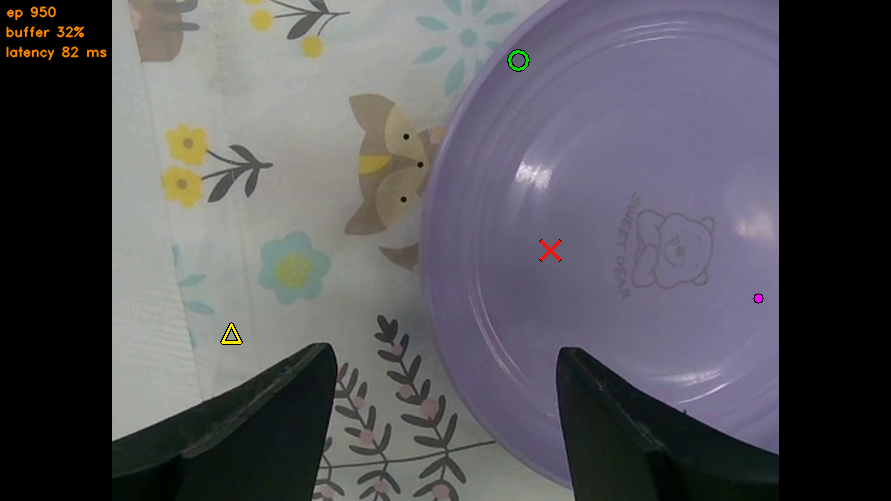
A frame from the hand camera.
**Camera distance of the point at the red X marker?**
approximately 0.212 meters

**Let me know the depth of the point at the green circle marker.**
approximately 0.192 meters

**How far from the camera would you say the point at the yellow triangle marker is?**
approximately 0.209 meters

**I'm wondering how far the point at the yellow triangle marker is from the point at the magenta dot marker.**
approximately 0.208 meters

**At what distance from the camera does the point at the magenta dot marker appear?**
approximately 0.221 meters

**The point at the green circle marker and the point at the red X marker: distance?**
approximately 0.069 meters

